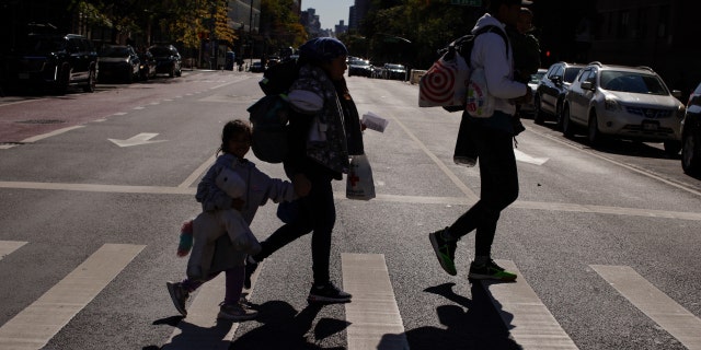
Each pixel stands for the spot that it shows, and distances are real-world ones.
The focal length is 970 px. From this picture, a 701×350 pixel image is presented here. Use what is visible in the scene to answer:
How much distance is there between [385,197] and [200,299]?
16.9 ft

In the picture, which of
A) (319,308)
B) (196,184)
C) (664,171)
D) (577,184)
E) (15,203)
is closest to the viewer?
(319,308)

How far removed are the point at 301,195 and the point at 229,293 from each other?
2.35 feet

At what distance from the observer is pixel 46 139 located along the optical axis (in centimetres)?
1566

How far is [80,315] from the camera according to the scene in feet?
18.4

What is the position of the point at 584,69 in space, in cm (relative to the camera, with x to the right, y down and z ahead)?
(567, -256, 2347)

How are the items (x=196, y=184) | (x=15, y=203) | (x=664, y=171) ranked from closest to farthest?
(x=15, y=203), (x=196, y=184), (x=664, y=171)

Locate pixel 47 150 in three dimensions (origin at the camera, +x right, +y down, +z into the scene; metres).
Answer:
(-4.40, -0.36, 14.05)

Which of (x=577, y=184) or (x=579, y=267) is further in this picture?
(x=577, y=184)

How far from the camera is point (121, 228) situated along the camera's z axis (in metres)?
8.41

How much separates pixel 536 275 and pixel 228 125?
116 inches

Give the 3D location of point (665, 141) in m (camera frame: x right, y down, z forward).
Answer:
(6.62, -0.70, 20.34)

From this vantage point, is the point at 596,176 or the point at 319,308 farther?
the point at 596,176

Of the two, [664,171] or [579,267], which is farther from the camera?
[664,171]

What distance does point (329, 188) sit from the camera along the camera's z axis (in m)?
6.12

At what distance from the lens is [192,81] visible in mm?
50844

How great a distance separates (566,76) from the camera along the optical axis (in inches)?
1038

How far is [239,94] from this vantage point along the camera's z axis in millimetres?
35469

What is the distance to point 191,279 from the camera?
5.60m

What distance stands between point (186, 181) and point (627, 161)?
959 cm

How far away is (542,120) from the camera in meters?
27.8

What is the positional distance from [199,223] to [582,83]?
17563 millimetres

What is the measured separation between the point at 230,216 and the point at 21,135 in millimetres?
11923
